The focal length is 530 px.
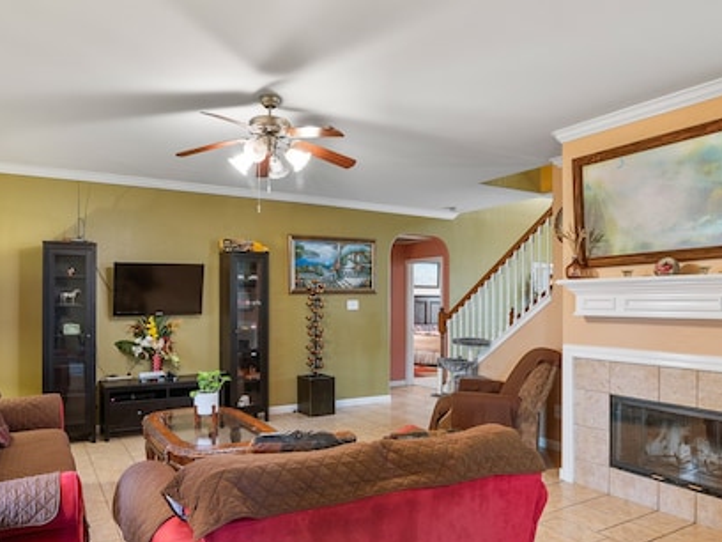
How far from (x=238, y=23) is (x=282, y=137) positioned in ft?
2.98

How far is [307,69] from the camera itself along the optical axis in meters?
3.01

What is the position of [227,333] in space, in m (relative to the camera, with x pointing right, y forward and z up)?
(-1.51, 5.76, -0.71)

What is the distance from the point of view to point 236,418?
3764 mm

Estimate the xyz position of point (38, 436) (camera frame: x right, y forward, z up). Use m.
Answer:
(-2.08, 3.17, -1.07)

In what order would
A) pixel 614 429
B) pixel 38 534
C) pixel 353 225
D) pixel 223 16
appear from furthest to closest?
pixel 353 225 → pixel 614 429 → pixel 223 16 → pixel 38 534

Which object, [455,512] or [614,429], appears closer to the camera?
[455,512]

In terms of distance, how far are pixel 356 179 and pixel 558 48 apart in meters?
3.05

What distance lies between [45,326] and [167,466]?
10.6ft

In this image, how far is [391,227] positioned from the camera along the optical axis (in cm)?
743

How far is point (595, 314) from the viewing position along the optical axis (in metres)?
4.05

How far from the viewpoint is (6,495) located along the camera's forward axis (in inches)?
71.8

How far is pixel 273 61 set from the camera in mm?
2886

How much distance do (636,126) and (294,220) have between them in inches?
150

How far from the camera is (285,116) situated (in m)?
3.76

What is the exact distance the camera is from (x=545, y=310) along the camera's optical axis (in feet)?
17.2

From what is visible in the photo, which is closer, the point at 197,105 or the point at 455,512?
the point at 455,512

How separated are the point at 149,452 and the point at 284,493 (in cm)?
231

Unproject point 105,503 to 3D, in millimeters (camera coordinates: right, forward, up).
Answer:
(-1749, 3387, -1590)

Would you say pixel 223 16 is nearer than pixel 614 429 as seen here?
Yes

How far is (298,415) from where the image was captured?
20.6 ft

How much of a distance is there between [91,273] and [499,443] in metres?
4.18

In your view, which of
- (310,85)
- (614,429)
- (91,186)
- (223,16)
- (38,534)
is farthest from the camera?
(91,186)
